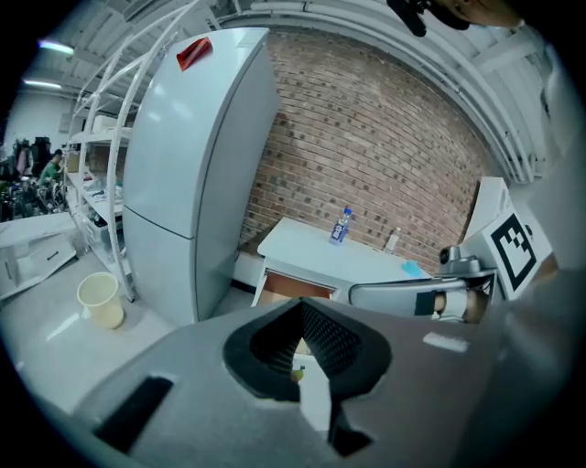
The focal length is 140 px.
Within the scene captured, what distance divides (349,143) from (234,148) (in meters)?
0.76

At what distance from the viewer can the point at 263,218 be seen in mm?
1003

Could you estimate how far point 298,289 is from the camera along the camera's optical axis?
55.1 cm

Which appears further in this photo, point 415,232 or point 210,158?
point 415,232

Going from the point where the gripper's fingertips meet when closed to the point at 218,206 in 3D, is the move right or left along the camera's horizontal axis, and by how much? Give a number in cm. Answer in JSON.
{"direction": "left", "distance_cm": 35.3}

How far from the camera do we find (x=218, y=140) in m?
0.38

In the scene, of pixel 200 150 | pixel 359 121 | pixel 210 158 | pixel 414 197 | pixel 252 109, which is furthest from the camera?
pixel 414 197

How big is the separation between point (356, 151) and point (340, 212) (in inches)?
17.94

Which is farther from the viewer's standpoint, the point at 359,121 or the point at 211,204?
the point at 359,121

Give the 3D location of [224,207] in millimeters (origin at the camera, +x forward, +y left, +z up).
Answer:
(620, 350, 116)

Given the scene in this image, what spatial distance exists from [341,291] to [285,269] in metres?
0.24

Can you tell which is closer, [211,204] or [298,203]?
[211,204]

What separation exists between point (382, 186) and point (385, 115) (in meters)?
0.57

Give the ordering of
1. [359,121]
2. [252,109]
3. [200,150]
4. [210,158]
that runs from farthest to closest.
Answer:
[359,121], [252,109], [210,158], [200,150]

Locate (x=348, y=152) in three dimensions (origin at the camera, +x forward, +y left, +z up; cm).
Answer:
(85.2, -35.4, 55.5)

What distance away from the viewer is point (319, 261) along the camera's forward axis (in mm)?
493

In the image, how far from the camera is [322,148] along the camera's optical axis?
85.5cm

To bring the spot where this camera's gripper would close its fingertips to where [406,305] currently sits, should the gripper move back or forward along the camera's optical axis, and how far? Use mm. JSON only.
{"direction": "back", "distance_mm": 22}

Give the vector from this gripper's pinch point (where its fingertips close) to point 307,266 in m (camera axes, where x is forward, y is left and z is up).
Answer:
(0.325, -0.024, -0.058)

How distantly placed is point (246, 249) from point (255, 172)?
0.60 metres

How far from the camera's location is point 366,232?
3.291 feet

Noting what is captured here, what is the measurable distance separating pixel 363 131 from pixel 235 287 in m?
1.62

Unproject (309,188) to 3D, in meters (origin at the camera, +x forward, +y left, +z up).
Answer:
(0.935, -0.088, 0.300)

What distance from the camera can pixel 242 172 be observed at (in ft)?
2.18

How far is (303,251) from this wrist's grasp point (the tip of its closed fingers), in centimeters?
42.4

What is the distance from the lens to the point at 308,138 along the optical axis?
0.84 meters

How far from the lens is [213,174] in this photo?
43.8 cm
